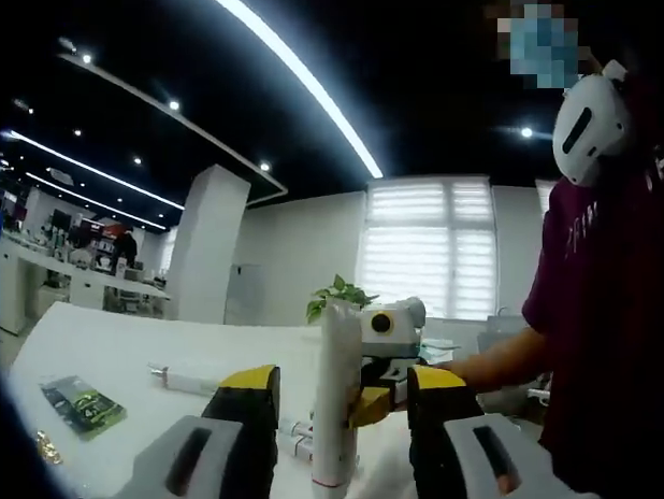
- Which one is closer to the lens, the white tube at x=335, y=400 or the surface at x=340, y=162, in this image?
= white tube at x=335, y=400
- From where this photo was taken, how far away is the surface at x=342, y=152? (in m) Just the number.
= 2.68
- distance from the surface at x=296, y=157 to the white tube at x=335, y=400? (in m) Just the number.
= 3.10
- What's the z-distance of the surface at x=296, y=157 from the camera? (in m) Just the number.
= 2.87
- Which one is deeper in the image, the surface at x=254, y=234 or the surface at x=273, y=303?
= surface at x=254, y=234
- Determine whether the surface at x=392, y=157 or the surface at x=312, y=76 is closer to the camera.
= surface at x=312, y=76
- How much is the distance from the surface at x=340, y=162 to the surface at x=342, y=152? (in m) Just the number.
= 0.23
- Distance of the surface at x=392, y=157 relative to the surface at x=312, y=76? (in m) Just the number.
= 1.59
